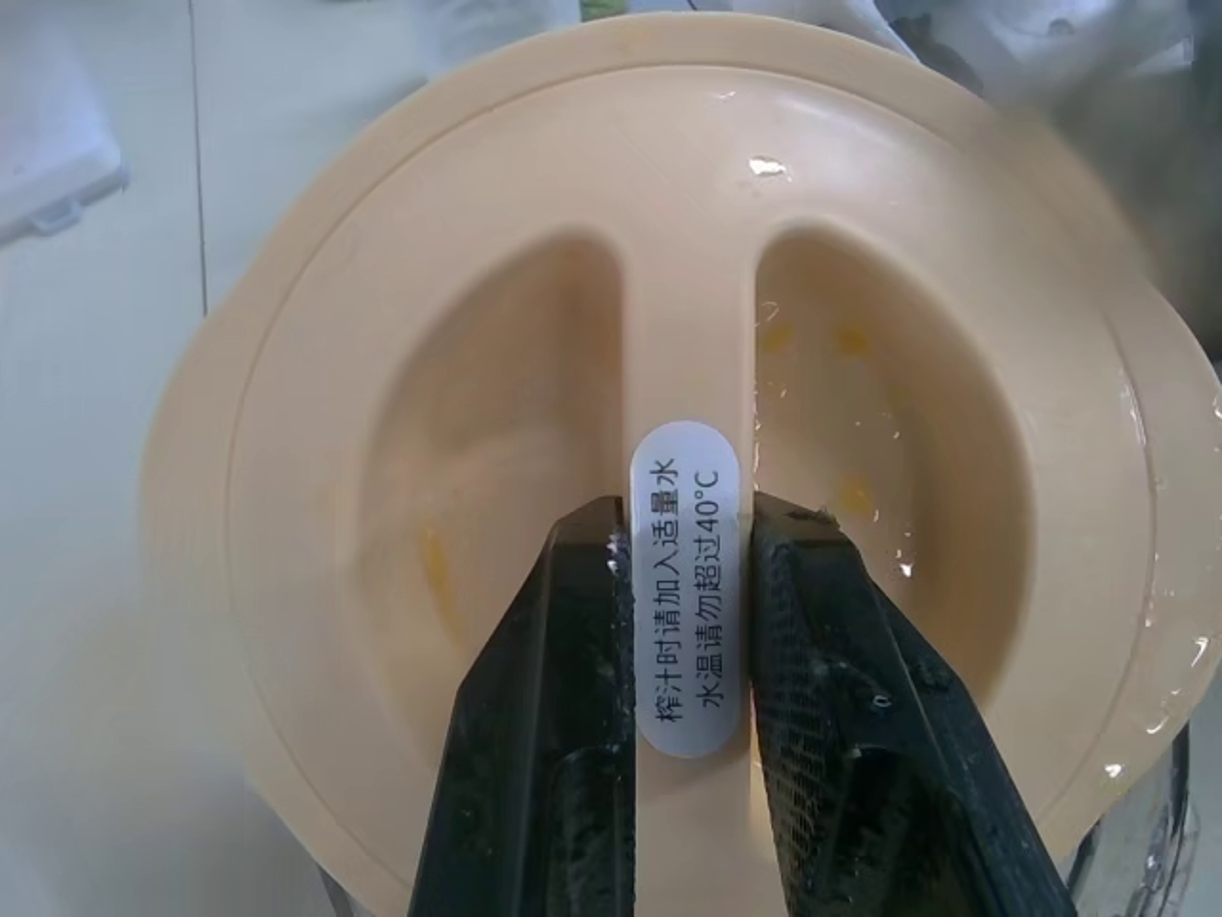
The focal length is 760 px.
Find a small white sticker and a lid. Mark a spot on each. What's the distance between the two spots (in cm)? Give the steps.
Small white sticker: pixel (684, 467), depth ≈ 8.9 cm
Lid: pixel (749, 228), depth ≈ 10.1 cm
Offset across the image ≈ 3.3 cm
Depth offset = 10.1 - 8.9 = 1.2 cm
Straight-line distance = sqrt(offset across the image^2 + depth offset^2) = sqrt(3.3^2 + 1.2^2) = 3.5 cm
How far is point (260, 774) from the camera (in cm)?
10.0
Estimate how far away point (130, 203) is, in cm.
39.5
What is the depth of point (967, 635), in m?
0.103
